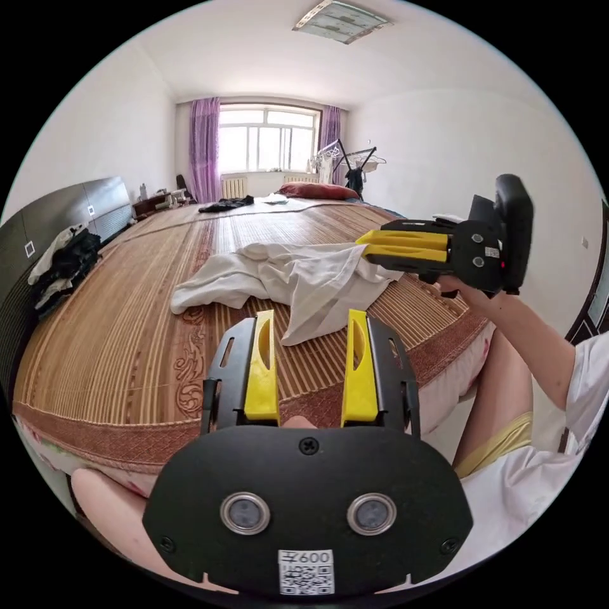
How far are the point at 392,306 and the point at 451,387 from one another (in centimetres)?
20.0

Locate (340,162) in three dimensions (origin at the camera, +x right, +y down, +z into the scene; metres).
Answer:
(0.634, -2.831, 2.748)

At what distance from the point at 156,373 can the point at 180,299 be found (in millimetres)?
164

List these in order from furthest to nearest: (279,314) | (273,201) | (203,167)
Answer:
(203,167) → (273,201) → (279,314)

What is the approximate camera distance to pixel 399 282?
43.3 cm

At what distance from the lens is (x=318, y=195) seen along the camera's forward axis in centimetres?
137.7

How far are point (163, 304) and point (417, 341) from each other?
0.52 m

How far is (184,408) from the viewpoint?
172 millimetres

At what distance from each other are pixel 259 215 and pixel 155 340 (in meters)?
0.87

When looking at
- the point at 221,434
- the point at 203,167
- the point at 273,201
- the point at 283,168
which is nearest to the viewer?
the point at 221,434

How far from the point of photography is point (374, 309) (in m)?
0.34

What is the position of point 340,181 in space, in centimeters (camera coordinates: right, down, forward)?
(72.4, -282.9, 333.0)

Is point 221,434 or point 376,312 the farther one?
point 376,312

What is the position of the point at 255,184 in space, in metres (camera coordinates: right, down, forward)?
(-1.194, -2.865, 3.425)

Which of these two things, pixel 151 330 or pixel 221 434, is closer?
pixel 221 434

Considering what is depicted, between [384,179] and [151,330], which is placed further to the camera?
[384,179]

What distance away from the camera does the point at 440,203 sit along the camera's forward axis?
1.99 metres

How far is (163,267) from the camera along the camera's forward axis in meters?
0.44

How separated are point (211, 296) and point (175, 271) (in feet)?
0.80

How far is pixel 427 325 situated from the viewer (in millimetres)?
314

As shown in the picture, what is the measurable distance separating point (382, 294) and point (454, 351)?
0.20 m

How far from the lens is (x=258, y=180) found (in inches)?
133.75

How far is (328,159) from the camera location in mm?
2664
